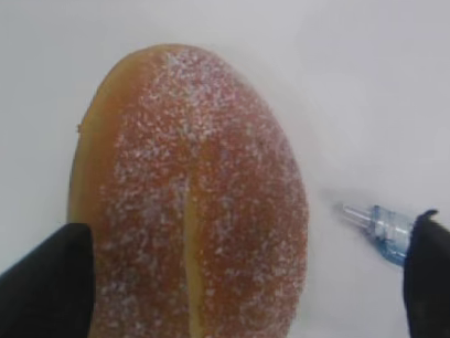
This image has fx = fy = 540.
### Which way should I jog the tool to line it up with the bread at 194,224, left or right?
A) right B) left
B

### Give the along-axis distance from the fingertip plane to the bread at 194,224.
0.3 in

